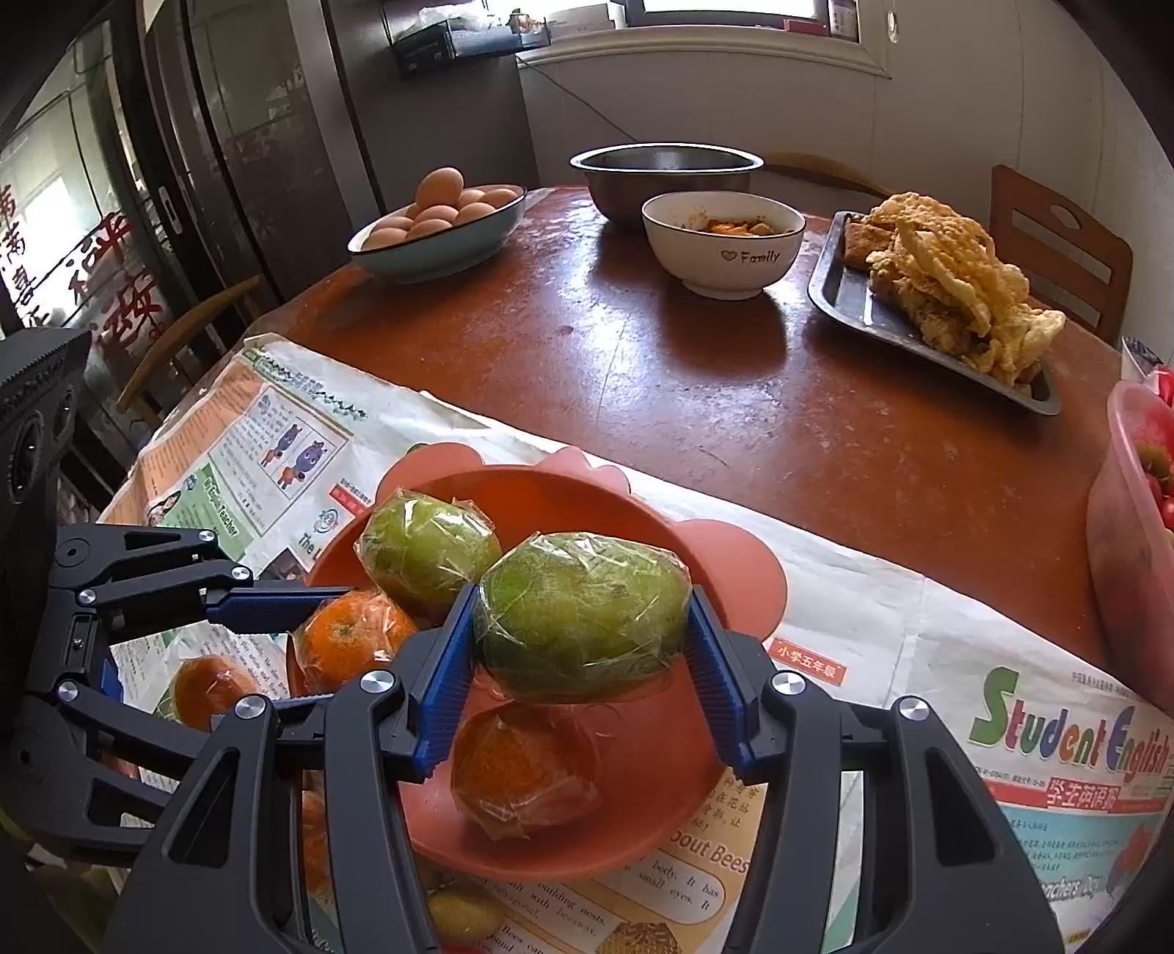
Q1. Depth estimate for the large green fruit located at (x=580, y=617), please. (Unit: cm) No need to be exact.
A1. roughly 9 centimeters

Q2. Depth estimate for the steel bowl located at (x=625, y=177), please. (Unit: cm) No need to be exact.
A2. roughly 31 centimeters

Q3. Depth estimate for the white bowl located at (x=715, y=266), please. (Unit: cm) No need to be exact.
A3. roughly 25 centimeters

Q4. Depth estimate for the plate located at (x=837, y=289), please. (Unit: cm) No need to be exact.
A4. roughly 28 centimeters

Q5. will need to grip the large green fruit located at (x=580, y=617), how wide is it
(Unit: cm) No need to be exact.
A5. roughly 5 centimeters

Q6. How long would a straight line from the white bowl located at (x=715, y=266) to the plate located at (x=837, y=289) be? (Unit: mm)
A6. roughly 121 millimeters

